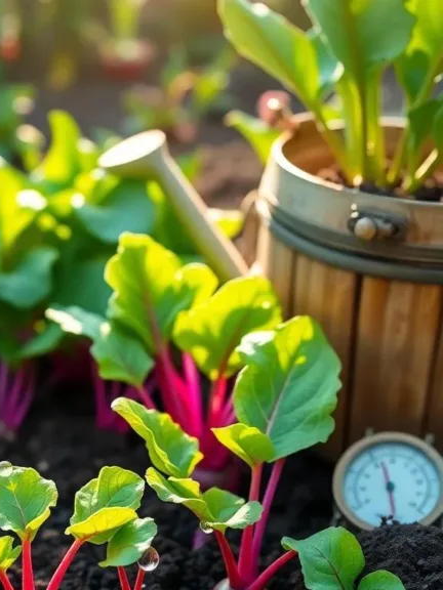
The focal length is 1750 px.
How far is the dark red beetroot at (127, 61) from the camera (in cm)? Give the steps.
Edge pixels: (98, 56), (154, 56)
Actual span ~ 7.7 cm
Apparent span = 154 - 98 = 56 px
Depth = focal length * actual span / apparent span = 1750 * 7.7 / 56 = 240.6 cm
